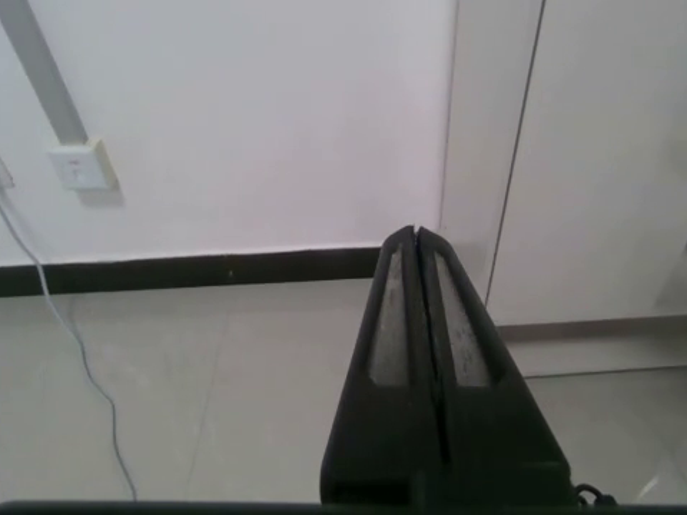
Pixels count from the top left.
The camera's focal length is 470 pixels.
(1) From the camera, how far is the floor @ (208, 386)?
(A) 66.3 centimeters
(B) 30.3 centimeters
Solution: (A) 66.3 centimeters
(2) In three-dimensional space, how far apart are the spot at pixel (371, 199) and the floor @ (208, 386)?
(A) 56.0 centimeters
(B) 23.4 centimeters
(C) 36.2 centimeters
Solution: (C) 36.2 centimeters
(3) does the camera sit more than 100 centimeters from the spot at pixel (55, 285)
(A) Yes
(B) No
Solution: (B) No
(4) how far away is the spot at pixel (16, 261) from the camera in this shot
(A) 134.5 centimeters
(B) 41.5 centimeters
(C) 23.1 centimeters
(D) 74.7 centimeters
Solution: (D) 74.7 centimeters
